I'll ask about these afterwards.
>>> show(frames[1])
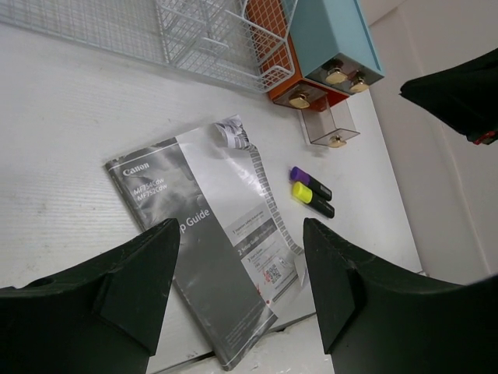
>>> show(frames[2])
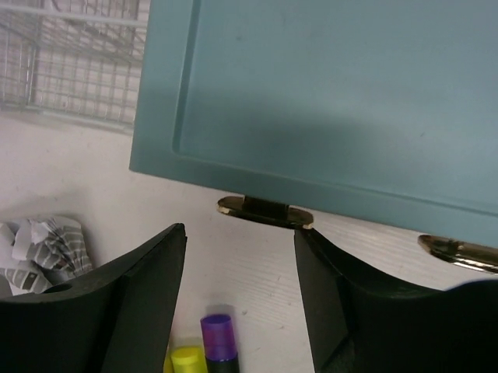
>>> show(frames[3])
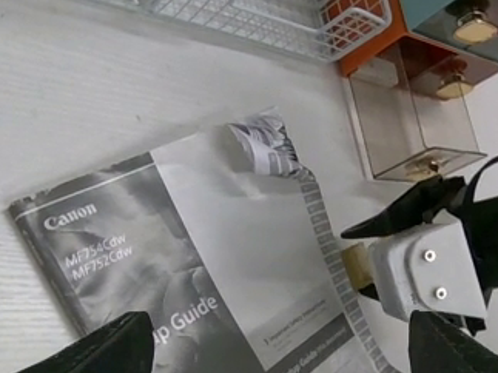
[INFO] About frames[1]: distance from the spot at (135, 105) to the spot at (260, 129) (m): 0.210
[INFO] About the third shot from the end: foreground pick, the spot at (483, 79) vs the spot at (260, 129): spot at (483, 79)
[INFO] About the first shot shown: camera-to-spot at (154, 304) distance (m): 0.114
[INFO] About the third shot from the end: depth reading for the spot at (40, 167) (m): 0.273
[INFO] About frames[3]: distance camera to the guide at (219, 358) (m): 0.350
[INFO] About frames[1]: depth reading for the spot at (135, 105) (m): 0.358
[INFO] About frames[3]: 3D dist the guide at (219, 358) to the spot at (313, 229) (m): 0.113
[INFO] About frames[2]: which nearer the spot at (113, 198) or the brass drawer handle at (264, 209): brass drawer handle at (264, 209)
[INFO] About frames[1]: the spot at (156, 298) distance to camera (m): 0.117
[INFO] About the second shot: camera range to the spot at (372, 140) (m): 0.083
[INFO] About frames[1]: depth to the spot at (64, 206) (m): 0.277
